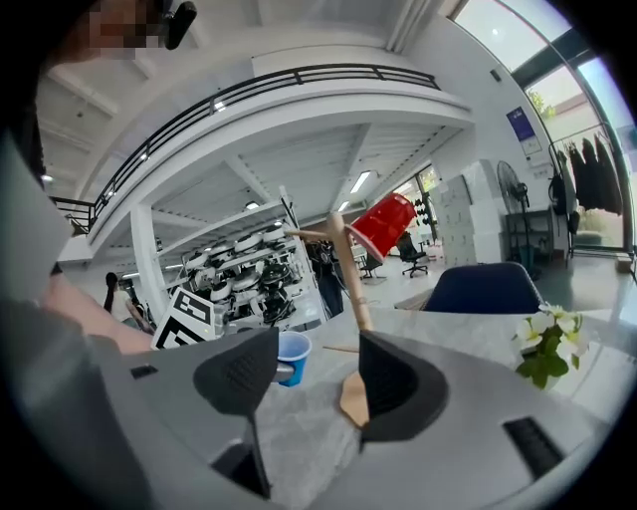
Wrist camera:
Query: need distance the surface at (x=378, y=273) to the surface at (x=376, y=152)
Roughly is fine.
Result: About 3.2 m.
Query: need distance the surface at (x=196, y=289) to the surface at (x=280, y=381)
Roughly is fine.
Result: About 1.9 m.
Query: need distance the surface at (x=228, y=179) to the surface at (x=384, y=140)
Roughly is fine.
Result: About 3.0 m.
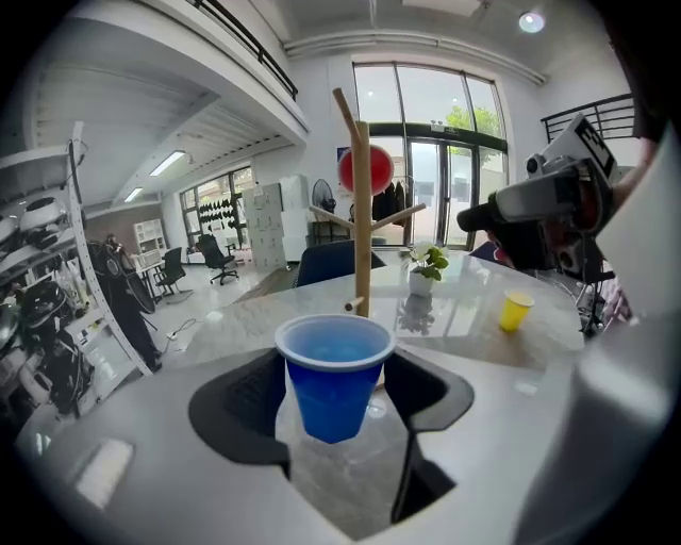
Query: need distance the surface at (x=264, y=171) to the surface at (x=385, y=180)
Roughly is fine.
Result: About 3.9 m.
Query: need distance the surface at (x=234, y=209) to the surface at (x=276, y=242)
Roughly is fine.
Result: About 1.9 m.
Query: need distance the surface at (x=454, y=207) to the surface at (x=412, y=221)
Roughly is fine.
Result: About 1.1 m.
